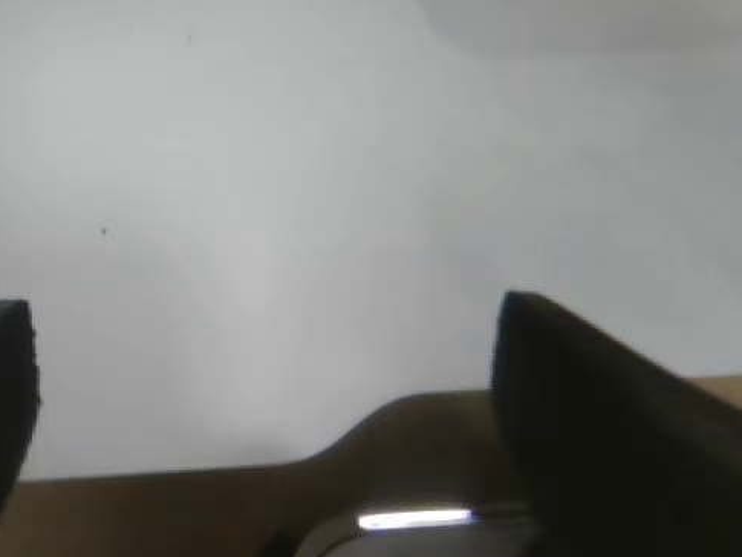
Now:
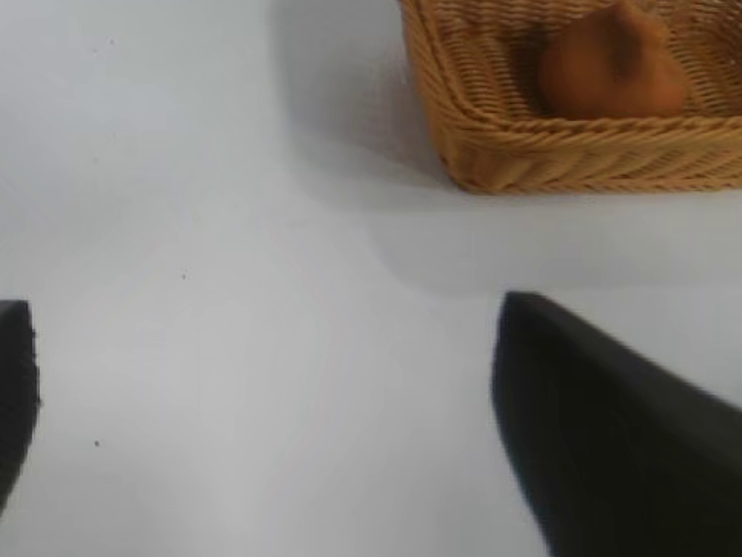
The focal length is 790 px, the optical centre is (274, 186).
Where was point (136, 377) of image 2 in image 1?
[103, 262]
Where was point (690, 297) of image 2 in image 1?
[702, 173]
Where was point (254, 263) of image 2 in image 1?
[232, 134]
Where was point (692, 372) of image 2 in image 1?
[696, 256]
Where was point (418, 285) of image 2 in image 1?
[411, 159]
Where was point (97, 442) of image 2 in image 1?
[61, 334]
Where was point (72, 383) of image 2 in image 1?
[32, 269]
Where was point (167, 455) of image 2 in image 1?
[137, 347]
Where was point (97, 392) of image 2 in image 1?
[59, 279]
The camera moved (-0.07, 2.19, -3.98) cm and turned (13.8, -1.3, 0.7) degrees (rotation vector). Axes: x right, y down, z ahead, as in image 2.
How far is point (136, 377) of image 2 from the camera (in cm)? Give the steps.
Same point in image 1: (103, 262)
Lens distortion: small
Without the rotation = (103, 262) rotated by (-13.8, 1.3, -0.7) degrees = (115, 464)
Parallax in y = 464 - 377 = 87 px
Pixels from centre = 464 - 186 = 278 px
Depth = (focal length · move down - pixels from centre · move ahead) / parallax = (790 · 2.19 - 278 · (-3.98)) / 87 = (1730.1 - (-1106.44)) / 87 = 2836.54 / 87 = 32.6 cm
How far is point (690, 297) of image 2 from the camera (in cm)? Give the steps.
Same point in image 1: (702, 173)
Lens distortion: small
Without the rotation = (702, 173) rotated by (-13.8, 1.3, -0.7) degrees = (738, 362)
Parallax in y = 362 - 297 = 65 px
Pixels from centre = 362 - 186 = 176 px
Depth = (focal length · move down - pixels from centre · move ahead) / parallax = (790 · 2.19 - 176 · (-3.98)) / 65 = (1730.1 - (-700.48)) / 65 = 2430.58 / 65 = 37.4 cm
